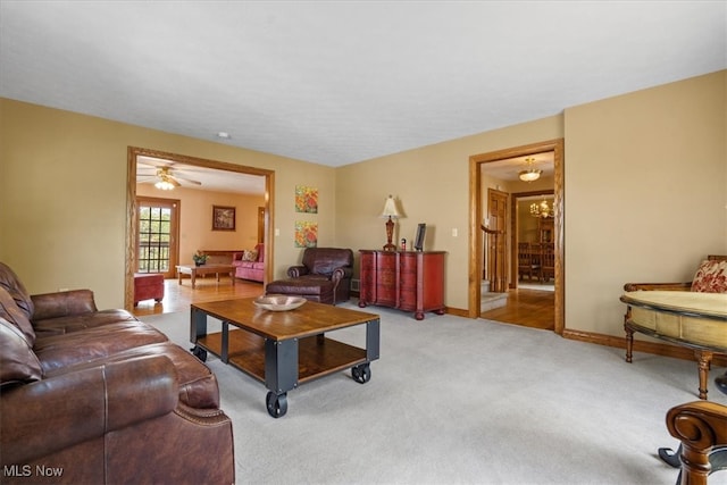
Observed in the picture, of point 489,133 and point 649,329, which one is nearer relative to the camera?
point 649,329

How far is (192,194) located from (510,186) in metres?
8.41

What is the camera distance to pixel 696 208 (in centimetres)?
287

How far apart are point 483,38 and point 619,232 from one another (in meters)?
2.36

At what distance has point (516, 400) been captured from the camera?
2061 millimetres

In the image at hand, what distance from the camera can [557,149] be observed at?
3.72 m

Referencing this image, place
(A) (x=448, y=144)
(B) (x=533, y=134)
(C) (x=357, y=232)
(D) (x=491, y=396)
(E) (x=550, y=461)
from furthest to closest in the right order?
1. (C) (x=357, y=232)
2. (A) (x=448, y=144)
3. (B) (x=533, y=134)
4. (D) (x=491, y=396)
5. (E) (x=550, y=461)

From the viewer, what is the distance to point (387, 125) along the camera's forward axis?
4156 mm

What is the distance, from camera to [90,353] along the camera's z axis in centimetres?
152

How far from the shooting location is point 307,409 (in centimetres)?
193

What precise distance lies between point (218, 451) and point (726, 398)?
121 inches

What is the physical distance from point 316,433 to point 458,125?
3756 mm

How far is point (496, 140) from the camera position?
13.9ft

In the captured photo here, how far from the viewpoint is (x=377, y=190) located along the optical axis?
5715 mm

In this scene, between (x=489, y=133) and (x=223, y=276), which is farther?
(x=223, y=276)

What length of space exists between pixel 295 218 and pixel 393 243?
1.84 metres

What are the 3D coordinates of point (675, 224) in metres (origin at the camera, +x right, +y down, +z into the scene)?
(2.84, -0.17, 2.97)

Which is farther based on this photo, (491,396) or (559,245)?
(559,245)

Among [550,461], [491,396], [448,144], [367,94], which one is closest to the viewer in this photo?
[550,461]

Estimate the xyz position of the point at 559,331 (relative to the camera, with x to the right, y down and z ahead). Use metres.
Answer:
(2.18, 0.98, 3.62)

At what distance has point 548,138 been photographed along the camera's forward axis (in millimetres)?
3793

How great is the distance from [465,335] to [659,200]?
7.31 feet

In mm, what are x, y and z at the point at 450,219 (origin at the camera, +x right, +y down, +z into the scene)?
(1250, -327, 4695)
